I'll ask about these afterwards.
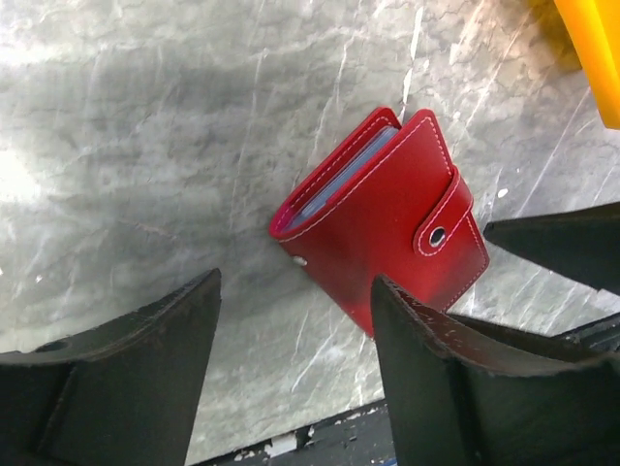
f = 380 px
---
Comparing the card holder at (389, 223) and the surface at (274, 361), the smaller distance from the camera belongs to the card holder at (389, 223).
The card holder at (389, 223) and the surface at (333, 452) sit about 16.3 cm from each other.
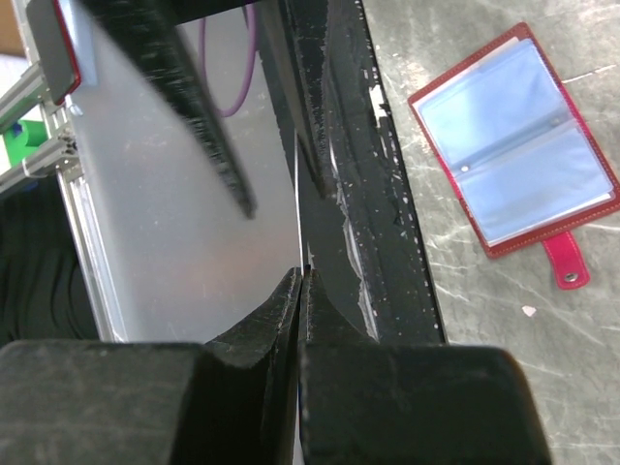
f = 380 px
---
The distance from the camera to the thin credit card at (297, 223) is 41.3 cm.
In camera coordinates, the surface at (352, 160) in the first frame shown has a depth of 15.3 cm.
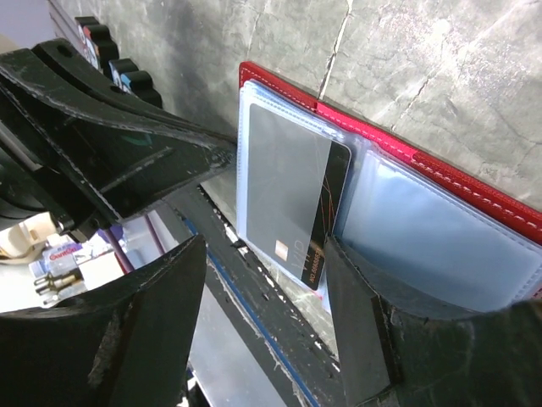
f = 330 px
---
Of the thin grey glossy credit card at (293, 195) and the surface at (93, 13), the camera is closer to the thin grey glossy credit card at (293, 195).
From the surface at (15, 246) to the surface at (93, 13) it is 262.7 cm.
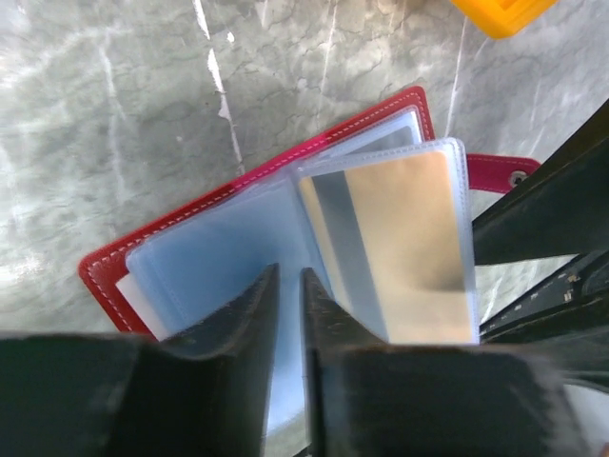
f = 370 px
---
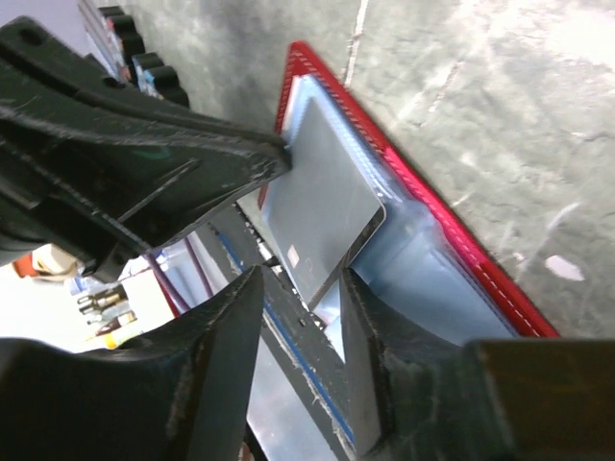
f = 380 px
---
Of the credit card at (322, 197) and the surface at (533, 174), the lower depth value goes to the surface at (533, 174).
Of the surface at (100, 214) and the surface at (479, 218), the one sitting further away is the surface at (100, 214).
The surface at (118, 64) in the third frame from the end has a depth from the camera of 29.2 cm.
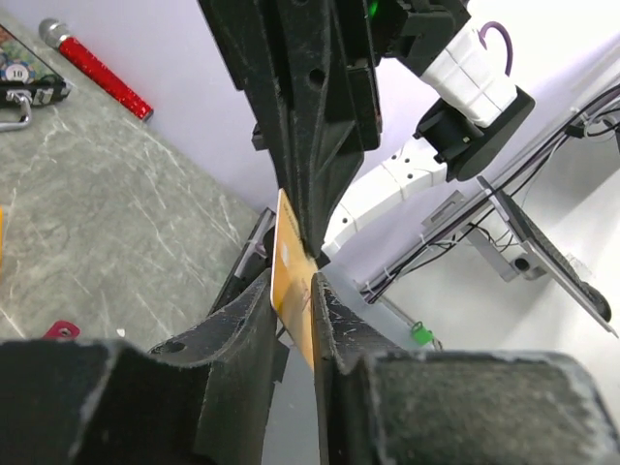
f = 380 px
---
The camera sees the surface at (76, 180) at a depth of 49.8 cm.
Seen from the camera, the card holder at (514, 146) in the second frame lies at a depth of 30.0 cm.
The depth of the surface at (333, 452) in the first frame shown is 23.8 cm.
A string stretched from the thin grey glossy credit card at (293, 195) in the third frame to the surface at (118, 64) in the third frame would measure 23.4 cm.
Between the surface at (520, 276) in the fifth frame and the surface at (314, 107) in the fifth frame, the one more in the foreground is the surface at (520, 276) in the fifth frame.
